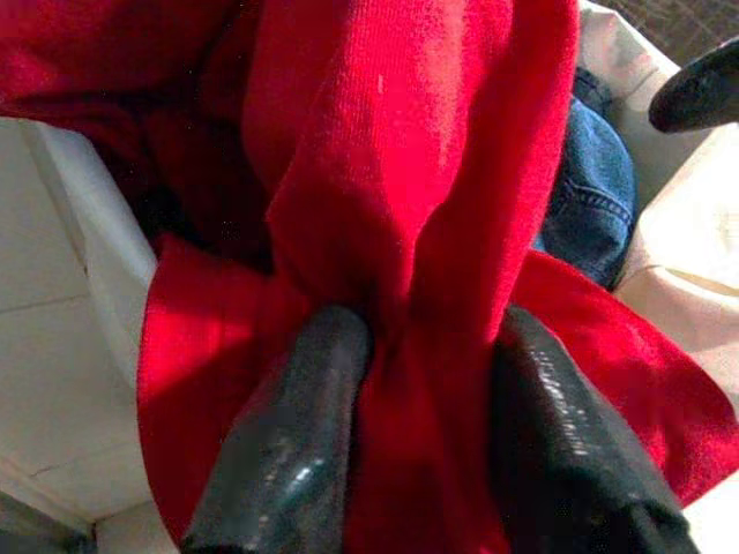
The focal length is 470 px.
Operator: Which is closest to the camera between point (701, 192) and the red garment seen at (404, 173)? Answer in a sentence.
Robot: In the depth comparison of point (701, 192) and the red garment seen at (404, 173), the closer one is the red garment seen at (404, 173).
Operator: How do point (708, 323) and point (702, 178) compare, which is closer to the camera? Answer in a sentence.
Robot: Looking at point (708, 323) and point (702, 178), what sits nearer the lens is point (708, 323).
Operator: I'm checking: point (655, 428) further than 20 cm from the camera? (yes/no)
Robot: no
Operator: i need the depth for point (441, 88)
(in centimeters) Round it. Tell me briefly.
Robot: The distance from the camera to point (441, 88) is 8 cm.
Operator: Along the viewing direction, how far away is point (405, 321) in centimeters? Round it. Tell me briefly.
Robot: Measured from the camera, point (405, 321) is 9 cm away.
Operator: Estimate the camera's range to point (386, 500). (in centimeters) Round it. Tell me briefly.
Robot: Point (386, 500) has a depth from the camera of 8 cm.
